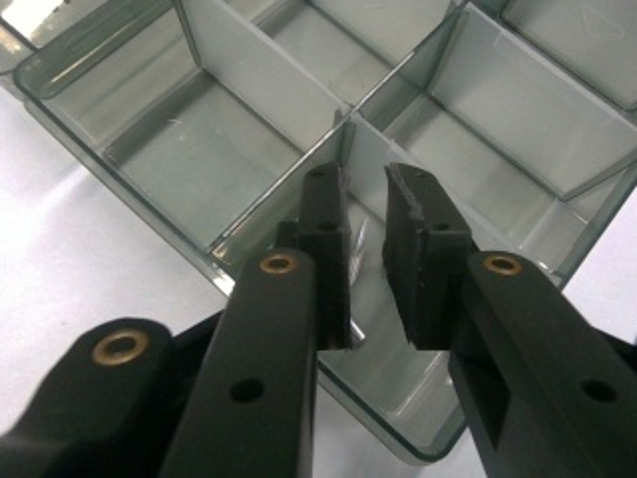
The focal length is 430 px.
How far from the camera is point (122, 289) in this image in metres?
0.132

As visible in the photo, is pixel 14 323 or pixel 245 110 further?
pixel 245 110

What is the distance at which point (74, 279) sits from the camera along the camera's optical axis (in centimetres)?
13.3

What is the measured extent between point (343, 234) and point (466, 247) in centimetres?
2.2

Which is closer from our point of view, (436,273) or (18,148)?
(436,273)

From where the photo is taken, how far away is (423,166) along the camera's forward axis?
0.147 m

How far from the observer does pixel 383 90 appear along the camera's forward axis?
4.43 inches

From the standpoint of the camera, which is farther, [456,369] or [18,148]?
[18,148]

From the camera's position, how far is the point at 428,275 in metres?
0.079

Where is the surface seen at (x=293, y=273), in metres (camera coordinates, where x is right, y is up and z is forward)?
(-0.004, -0.006, 0.072)

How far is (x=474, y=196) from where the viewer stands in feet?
0.475

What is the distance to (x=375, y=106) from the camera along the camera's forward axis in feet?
0.380

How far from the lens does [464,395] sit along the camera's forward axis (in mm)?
74

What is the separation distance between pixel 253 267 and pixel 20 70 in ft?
0.260

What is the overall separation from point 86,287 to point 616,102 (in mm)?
194

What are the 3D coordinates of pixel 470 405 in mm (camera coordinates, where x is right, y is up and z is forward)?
(25, -28, 71)

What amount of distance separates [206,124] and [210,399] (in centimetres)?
11.6

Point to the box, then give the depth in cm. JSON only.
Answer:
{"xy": [217, 150], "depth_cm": 14.5}
